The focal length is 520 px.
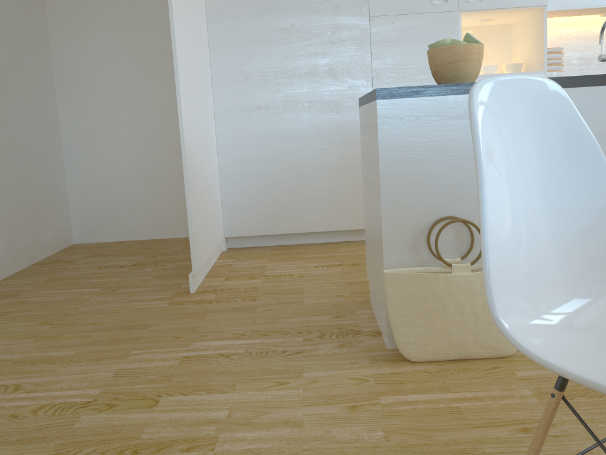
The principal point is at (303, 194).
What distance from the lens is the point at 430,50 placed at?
1942 millimetres

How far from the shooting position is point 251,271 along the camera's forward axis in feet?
10.3

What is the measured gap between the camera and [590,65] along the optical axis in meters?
4.14

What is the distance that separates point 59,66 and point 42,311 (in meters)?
2.31

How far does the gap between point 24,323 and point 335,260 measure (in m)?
1.73

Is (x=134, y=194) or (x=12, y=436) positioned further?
(x=134, y=194)

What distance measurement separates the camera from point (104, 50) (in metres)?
4.16

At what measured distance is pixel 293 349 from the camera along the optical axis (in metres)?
1.98

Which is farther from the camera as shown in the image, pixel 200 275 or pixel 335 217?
pixel 335 217

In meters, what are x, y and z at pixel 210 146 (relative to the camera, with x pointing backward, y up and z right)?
(-3.40, 0.31, -0.60)

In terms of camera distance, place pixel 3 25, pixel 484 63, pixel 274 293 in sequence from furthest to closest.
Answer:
pixel 484 63, pixel 3 25, pixel 274 293

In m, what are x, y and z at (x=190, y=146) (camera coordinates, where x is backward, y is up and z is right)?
(-2.81, 0.26, -0.60)

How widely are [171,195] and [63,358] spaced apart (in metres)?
2.35

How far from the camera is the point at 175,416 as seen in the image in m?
1.56

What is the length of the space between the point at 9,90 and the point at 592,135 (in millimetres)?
3623

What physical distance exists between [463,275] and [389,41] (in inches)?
87.6

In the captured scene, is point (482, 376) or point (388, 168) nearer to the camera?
point (482, 376)

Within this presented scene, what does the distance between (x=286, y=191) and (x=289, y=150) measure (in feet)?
0.94

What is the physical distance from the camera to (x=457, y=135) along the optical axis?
184cm

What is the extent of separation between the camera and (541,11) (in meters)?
3.57

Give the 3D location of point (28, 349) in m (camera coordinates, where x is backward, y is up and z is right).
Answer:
(-2.15, -0.64, -1.12)

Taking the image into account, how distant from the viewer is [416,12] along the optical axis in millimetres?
3527

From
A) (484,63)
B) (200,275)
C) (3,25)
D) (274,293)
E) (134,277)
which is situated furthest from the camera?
(484,63)
